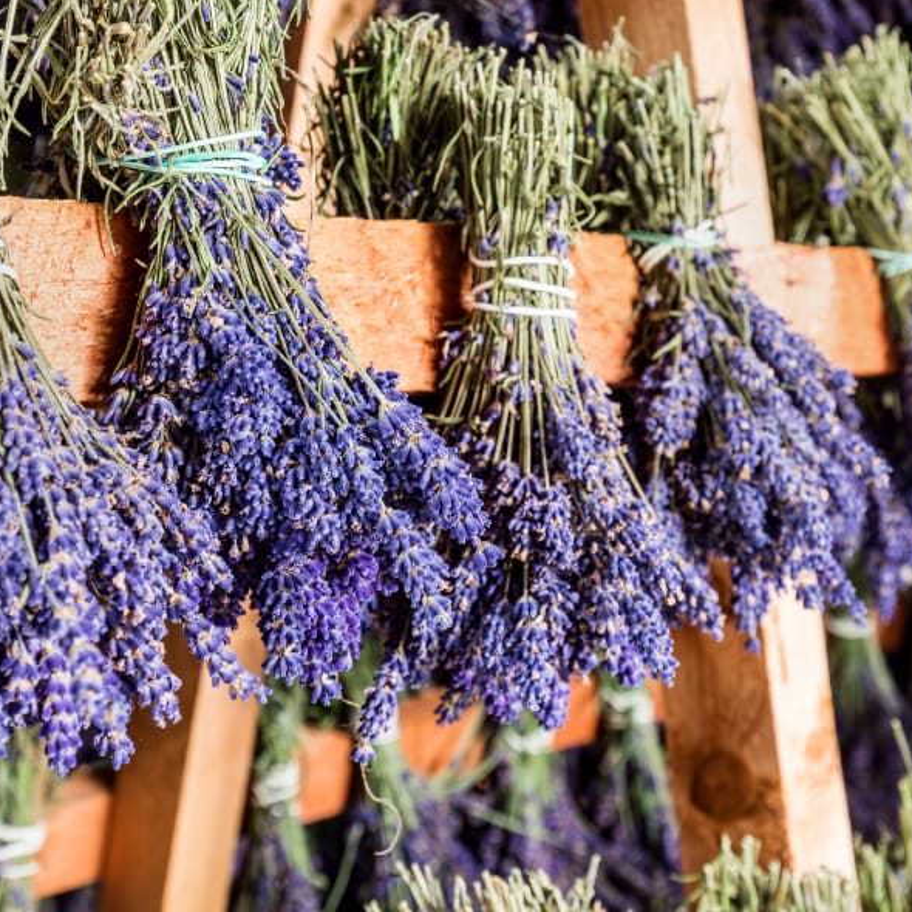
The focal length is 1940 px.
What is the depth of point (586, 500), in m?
0.71
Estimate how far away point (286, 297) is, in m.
0.67
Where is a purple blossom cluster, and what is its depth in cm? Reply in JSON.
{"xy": [288, 444], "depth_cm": 63.8}
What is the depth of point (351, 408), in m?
0.65
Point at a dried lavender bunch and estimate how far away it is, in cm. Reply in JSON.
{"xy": [234, 251], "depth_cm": 66.9}
